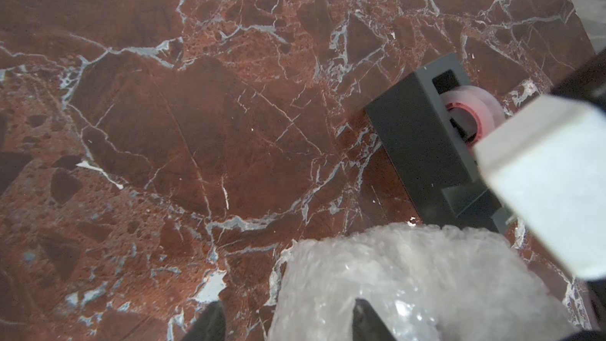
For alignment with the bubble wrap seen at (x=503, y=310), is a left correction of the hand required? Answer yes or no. no
